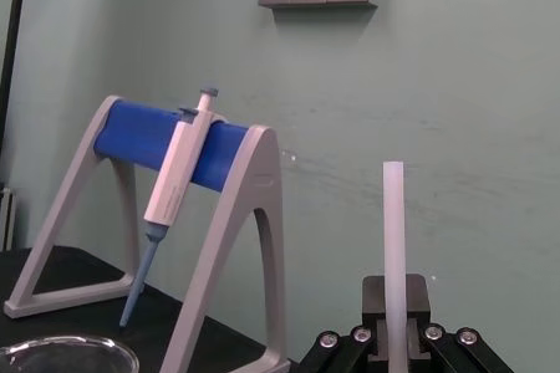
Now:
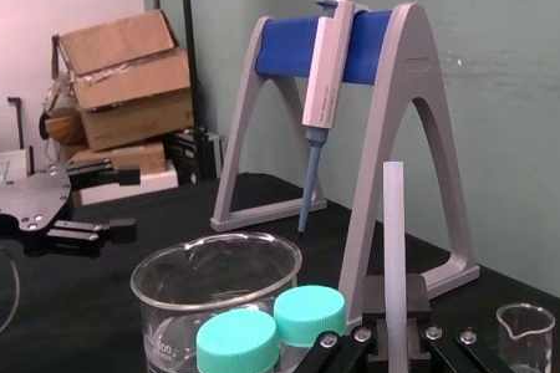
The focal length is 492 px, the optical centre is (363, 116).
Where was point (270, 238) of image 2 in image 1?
[110, 343]
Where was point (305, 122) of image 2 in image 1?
[147, 217]
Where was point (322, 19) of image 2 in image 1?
[181, 123]
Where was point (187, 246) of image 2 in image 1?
[11, 350]
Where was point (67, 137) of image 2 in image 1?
out of view
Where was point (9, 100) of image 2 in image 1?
out of view
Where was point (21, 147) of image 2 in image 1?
out of view
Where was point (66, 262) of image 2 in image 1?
out of view
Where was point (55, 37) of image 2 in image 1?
out of view
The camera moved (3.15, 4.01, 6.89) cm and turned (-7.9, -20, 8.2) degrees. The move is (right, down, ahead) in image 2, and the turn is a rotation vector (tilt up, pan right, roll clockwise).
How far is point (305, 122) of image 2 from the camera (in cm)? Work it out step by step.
Match in image 1: (147, 217)
Lens distortion: small
With the camera's turn undone = (147, 217) rotated by (7.9, 20, -8.2) degrees = (343, 157)
Parallax in x = 343 − 305 = 38 px
Pixels from centre = 343 − 363 = -20 px
Depth = (focal length × move right − pixels from centre × move ahead) ÷ parallax = (492 × 3.15 − (-20) × 6.89) ÷ 38 = (1549.8 − (-137.8)) ÷ 38 = 1687.6 ÷ 38 = 44.4 cm
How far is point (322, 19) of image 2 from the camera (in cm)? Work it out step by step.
Match in image 1: (181, 123)
Lens distortion: small
With the camera's turn undone = (181, 123) rotated by (7.9, 20, -8.2) degrees = (358, 69)
Parallax in y = 69 − 19 = 50 px
Pixels from centre = 69 − 116 = -47 px
Depth = (focal length × move down − pixels from centre × move ahead) ÷ parallax = (492 × 4.01 − (-47) × 6.89) ÷ 50 = (1972.92 − (-323.83)) ÷ 50 = 2296.75 ÷ 50 = 45.9 cm
